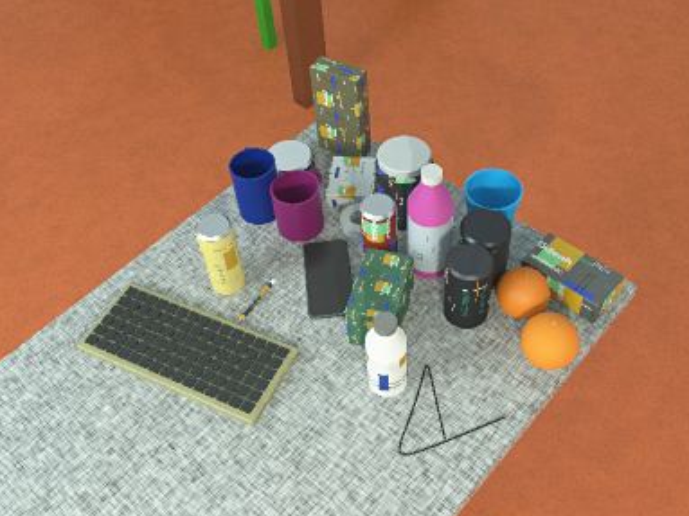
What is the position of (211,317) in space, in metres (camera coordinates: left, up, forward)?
(0.197, -0.088, 1.166)

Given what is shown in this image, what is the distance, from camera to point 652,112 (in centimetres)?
245.4

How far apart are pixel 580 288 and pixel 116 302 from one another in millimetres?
687

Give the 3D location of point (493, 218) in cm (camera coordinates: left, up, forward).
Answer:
(-21.5, 5.7, 112.5)

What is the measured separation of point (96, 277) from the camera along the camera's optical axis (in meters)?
2.169

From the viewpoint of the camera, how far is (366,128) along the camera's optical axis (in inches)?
52.78

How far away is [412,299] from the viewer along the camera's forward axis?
3.870 ft

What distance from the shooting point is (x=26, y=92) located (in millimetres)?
2722

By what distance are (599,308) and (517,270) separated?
127 millimetres

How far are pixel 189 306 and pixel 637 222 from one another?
1.450 m

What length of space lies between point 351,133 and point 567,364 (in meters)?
0.536

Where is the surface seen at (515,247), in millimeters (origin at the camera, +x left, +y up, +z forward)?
(-269, 17, 1231)

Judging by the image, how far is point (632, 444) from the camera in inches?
68.96

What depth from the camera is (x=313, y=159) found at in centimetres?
135.9

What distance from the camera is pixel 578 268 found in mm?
1140

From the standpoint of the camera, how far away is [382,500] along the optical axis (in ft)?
3.226
